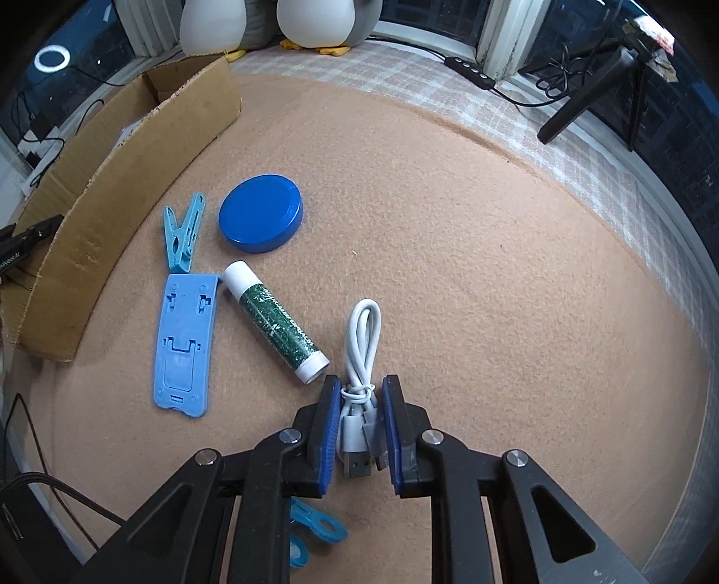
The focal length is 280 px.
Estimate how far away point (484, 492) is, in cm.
6.1
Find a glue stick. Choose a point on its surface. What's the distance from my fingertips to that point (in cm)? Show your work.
Where the fingertips would meet: at (363, 388), depth ≈ 12.9 cm
Glue stick: at (278, 327), depth ≈ 12.0 cm
Forward = object depth - fingertip depth = 12.0 - 12.9 = -0.9 cm
Right of the fingertips ≈ -3.8 cm
Down from the fingertips ≈ -3.0 cm
Straight-line distance = √(forward² + right² + down²) = √((-0.9)² + (-3.8)² + (-3.0)²) = 4.9 cm
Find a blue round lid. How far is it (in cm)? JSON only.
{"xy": [260, 214], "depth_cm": 13.9}
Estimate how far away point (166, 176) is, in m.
0.147
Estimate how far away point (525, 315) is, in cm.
14.0
